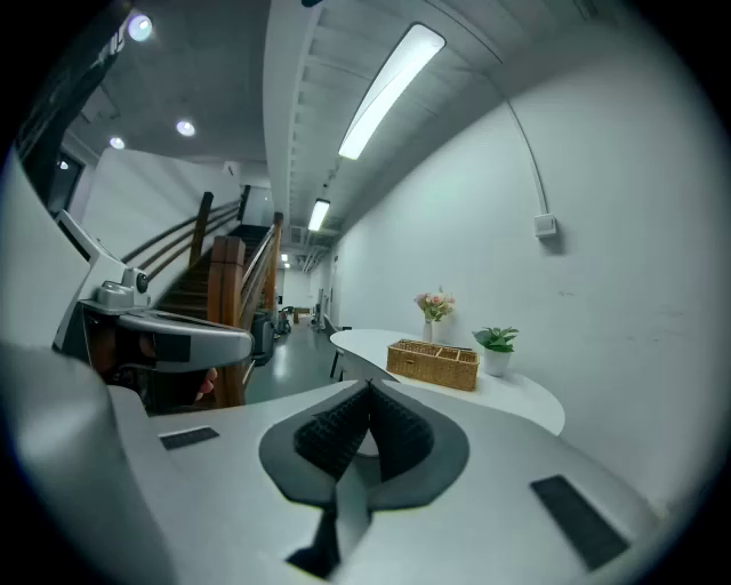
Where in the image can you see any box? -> (433, 365)
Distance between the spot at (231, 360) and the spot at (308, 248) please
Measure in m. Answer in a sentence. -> From the spot at (231, 360) to the spot at (308, 248) it is 4.94 m.
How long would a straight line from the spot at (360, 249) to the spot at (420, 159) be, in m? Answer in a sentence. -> The segment joining the spot at (360, 249) and the spot at (420, 159) has a length of 1.49 m.
